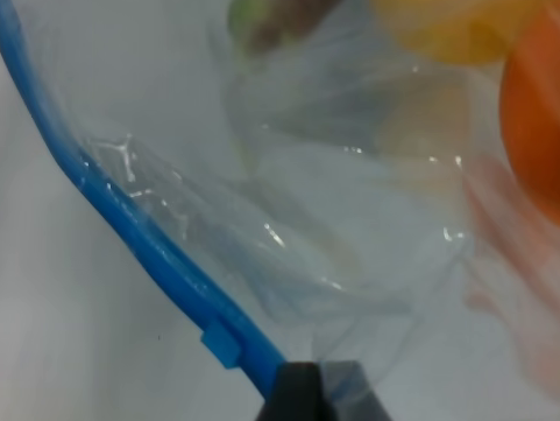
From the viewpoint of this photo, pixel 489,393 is twenty-three centimetres away.
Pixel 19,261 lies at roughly fifty-one centimetres from the camera.
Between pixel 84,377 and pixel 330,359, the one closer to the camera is pixel 330,359.
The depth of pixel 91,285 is forty-three centimetres.
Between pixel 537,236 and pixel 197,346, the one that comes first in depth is pixel 537,236.
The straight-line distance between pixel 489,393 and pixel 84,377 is twenty-six centimetres.
